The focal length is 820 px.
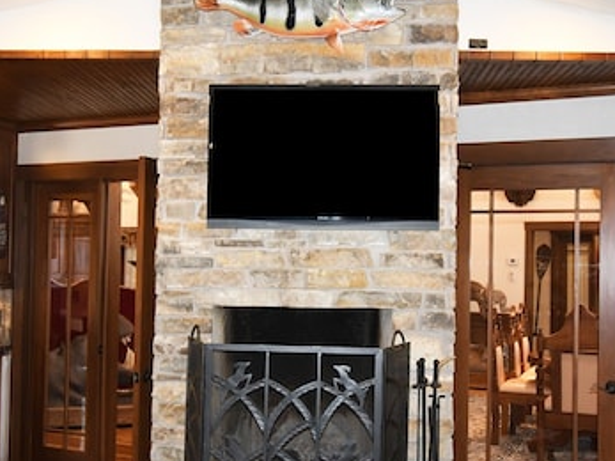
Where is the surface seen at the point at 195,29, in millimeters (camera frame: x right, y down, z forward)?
(-465, -838, 3438)

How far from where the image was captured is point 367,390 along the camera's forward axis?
120 inches

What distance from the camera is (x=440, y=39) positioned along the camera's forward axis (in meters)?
3.33

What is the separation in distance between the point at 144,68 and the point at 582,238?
7.59 feet

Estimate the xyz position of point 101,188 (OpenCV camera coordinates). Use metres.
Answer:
(-1.37, -0.28, 5.47)

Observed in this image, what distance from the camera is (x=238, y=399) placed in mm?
3036

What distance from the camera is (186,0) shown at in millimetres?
3460

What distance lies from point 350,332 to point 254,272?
1.52 feet

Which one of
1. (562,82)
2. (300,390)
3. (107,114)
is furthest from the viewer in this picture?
(107,114)

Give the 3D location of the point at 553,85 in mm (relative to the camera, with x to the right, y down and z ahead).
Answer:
(1233, -722, 4125)

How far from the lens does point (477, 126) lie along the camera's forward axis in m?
4.35

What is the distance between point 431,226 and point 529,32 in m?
0.98

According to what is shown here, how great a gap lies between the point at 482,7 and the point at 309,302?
1461mm

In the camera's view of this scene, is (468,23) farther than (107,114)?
No

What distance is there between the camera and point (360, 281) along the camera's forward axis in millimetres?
3308

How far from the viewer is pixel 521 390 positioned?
426 centimetres

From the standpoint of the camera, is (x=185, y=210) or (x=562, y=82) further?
(x=562, y=82)

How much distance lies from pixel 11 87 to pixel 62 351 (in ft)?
6.47

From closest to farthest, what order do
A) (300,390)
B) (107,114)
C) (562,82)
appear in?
1. (300,390)
2. (562,82)
3. (107,114)

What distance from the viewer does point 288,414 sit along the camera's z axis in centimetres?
328

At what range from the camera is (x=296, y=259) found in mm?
3335

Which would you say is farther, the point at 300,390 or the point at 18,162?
the point at 18,162

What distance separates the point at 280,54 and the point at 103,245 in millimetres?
2573
